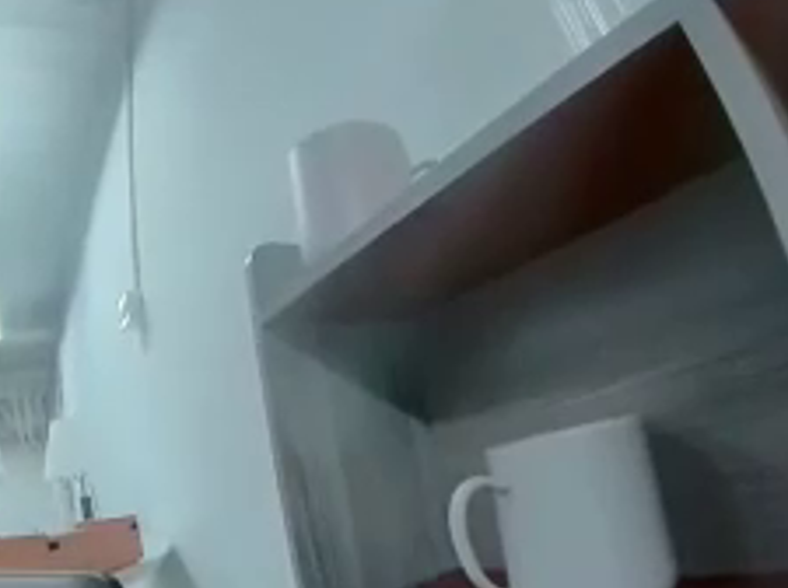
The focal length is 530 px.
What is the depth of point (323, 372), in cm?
38.1
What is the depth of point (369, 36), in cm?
49.4
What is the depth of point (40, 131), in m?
2.365
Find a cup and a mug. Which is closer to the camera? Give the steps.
Cup: pixel (348, 173), depth ≈ 32.1 cm
Mug: pixel (579, 502), depth ≈ 22.3 cm
Comparison: 22.3 < 32.1
Answer: mug
